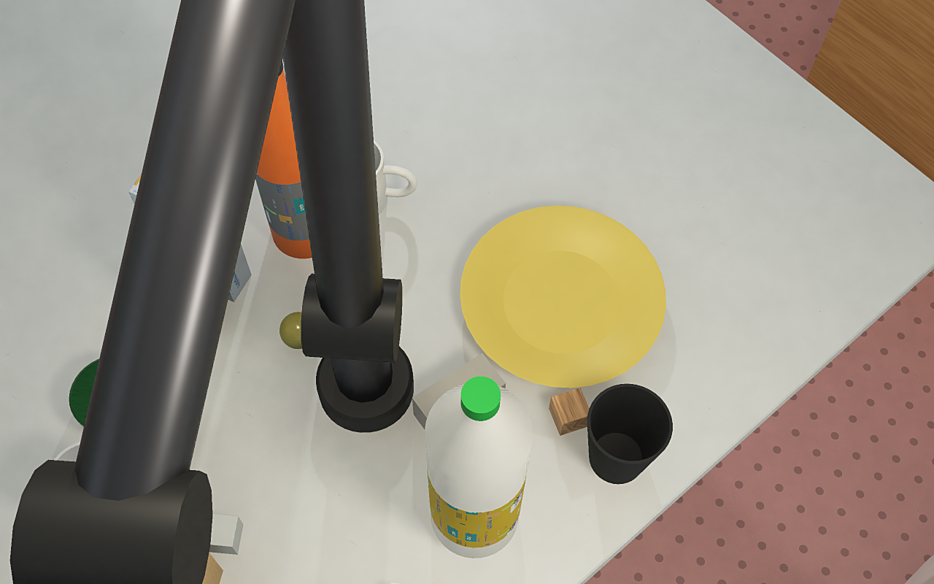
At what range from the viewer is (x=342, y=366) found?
1034 mm

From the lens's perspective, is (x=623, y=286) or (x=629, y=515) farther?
(x=623, y=286)

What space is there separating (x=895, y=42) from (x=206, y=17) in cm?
170.4

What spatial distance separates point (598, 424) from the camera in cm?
109.0

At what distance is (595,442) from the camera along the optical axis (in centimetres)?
102.0

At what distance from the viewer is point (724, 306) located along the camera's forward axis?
119.9 centimetres

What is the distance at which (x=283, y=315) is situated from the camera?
1.189 meters

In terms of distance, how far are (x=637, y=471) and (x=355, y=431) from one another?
0.291m

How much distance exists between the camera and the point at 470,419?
0.821m

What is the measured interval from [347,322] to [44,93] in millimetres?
619

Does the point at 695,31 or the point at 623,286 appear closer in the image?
the point at 623,286

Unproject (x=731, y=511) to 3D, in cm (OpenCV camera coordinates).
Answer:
(45.2, 37.5, 185.5)

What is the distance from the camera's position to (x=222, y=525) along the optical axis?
1.049m

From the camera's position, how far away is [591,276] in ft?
3.973

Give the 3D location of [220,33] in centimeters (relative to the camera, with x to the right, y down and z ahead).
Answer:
(-12.7, -13.3, 56.0)

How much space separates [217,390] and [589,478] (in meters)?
0.400

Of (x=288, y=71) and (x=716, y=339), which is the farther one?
(x=716, y=339)

